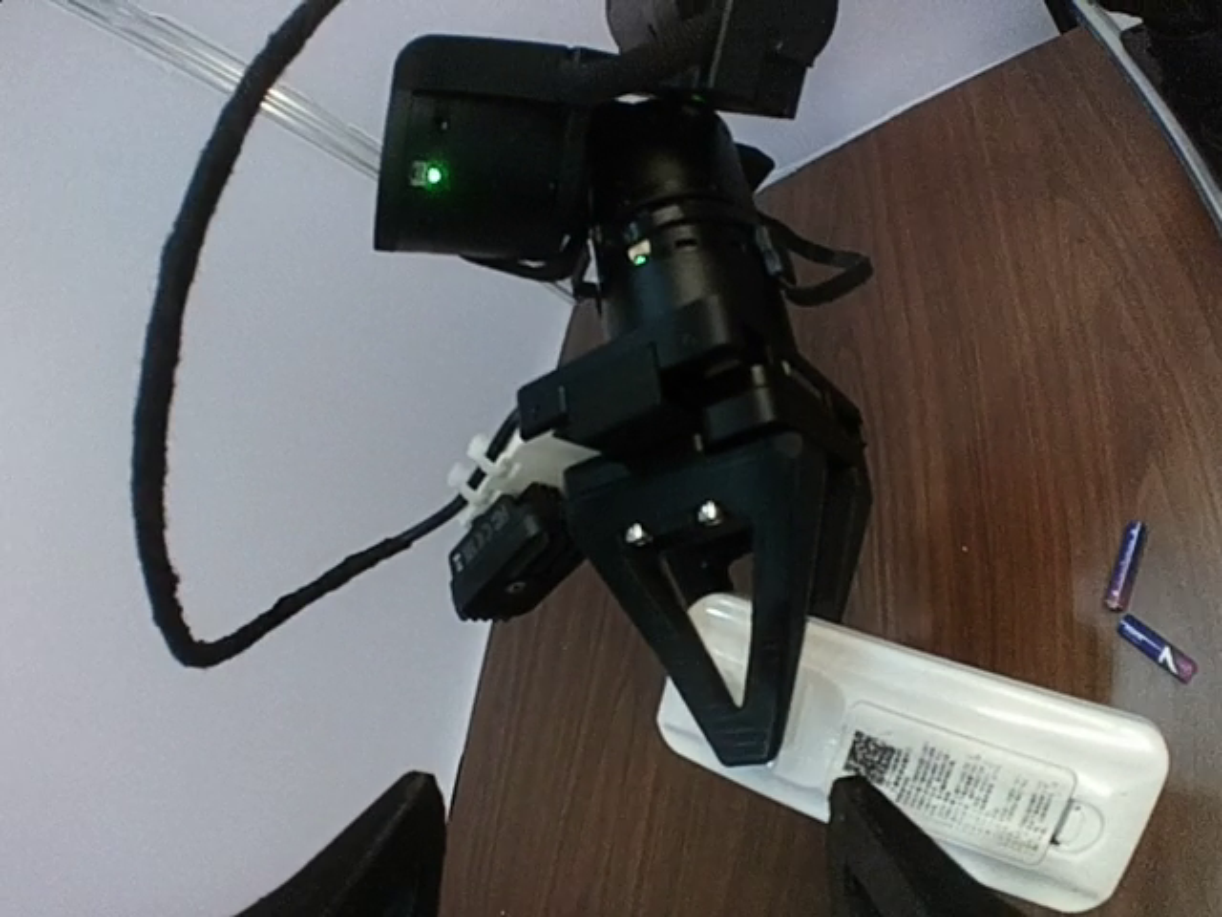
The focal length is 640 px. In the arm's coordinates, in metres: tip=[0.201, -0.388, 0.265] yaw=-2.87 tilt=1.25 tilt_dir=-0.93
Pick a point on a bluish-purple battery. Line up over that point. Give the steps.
Bluish-purple battery: at (1121, 581)
Where the gripper would land: (1037, 822)
Error right in the image ~ 0.072 m
Error up in the image ~ 0.094 m
Image right, in the arm's axes = (cos(yaw), sin(yaw)) = (cos(-2.87), sin(-2.87)) = (-0.963, -0.268)
Image up, in the arm's axes = (-sin(yaw), cos(yaw)) = (0.268, -0.963)
Move = error right * image right + error up * image up = 0.072 * (-0.963, -0.268) + 0.094 * (0.268, -0.963) = (-0.044, -0.110) m
Target = tip + move = (0.201, -0.388) + (-0.044, -0.110) = (0.157, -0.498) m
Distance to move = sqrt((-0.044)**2 + (-0.110)**2) = 0.118 m
Lined up before moving (within 0.02 m)? 0.118 >= 0.02, so no
